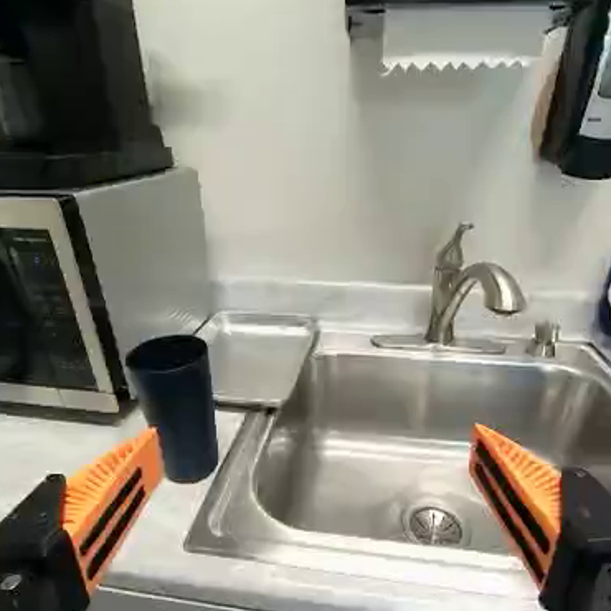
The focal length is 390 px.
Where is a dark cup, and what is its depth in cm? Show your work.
Position in the image: (174, 415)
Opposite edges: (164, 336), (183, 483)
Size in the image = sqrt((183 - 164)^2 + (483 - 336)^2) = 148 px
Physical size: about 18.2 cm
Distance = focal length * physical size / size in the image = 390 * 18.2 / 148 = 48.0 cm
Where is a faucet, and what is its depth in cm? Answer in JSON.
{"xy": [446, 289], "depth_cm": 70.4}
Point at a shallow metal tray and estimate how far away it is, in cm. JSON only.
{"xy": [260, 362], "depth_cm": 72.6}
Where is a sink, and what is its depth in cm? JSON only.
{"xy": [339, 433], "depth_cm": 81.3}
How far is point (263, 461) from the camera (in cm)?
52.9
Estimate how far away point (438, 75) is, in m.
0.658
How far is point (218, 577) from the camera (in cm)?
38.8
